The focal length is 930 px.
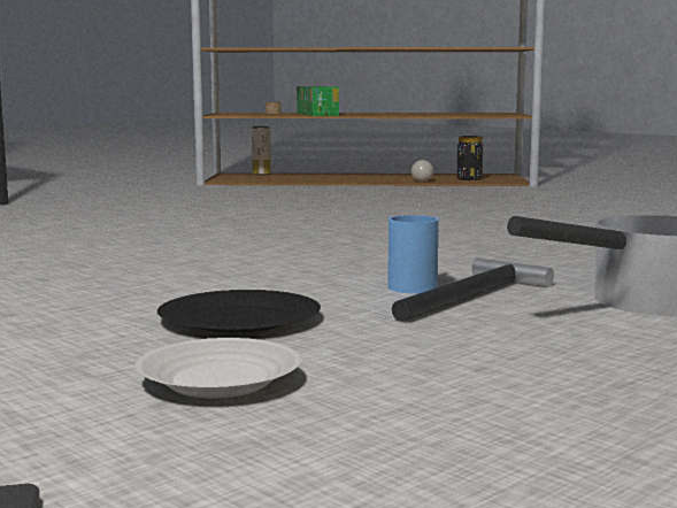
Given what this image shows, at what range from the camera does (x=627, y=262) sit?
1.095m

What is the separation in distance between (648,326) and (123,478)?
63.5 centimetres

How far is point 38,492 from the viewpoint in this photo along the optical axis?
0.601m

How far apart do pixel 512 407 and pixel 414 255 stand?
0.426 meters

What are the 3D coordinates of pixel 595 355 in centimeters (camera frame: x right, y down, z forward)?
(25.7, 10.2, 92.9)

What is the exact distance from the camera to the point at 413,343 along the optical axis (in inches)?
38.35

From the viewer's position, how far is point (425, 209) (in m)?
1.952

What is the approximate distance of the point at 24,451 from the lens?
69.4cm

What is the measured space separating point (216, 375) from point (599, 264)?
0.529 meters

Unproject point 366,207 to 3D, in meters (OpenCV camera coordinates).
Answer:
(0.059, -0.099, 1.987)

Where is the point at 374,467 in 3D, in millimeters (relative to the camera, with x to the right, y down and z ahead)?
(25, 152, 664)

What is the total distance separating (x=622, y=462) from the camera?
67.2 centimetres

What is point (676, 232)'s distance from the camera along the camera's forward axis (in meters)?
1.216

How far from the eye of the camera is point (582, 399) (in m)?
0.804

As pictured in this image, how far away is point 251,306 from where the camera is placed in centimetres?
111.4
